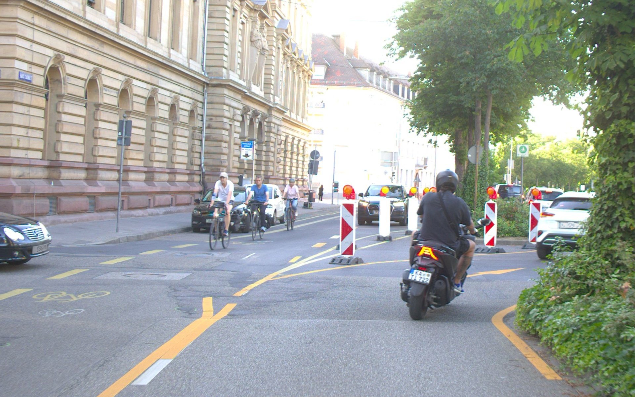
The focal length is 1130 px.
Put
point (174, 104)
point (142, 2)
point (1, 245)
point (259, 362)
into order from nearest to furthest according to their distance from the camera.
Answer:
point (259, 362), point (1, 245), point (142, 2), point (174, 104)

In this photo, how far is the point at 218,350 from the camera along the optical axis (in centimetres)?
1029

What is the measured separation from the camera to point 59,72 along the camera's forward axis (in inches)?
1214

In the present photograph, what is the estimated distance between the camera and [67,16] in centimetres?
2989

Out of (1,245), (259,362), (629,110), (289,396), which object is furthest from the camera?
(1,245)

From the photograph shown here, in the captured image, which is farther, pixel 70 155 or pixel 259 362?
pixel 70 155

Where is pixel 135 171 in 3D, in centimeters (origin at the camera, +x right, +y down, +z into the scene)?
(-599, -77, 3783)

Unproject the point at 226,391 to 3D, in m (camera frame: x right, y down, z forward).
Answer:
(-0.66, 1.46, 8.44)

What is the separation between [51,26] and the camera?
2903 centimetres

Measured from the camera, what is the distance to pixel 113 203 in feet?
113

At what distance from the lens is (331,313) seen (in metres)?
13.3

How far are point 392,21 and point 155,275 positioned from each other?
103 feet

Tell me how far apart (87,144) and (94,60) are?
2.49 metres

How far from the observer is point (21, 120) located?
27.4 meters

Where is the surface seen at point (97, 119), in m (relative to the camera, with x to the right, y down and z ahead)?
(-6.61, -2.27, 34.44)

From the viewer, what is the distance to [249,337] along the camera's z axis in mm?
11159

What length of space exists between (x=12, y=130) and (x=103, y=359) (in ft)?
61.1

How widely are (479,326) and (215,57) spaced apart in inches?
1508

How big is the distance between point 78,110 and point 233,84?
59.5 feet

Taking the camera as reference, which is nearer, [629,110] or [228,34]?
[629,110]

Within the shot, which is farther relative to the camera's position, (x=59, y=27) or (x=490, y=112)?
(x=490, y=112)

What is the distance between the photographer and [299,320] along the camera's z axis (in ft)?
41.7

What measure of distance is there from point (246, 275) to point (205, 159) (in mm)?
30375
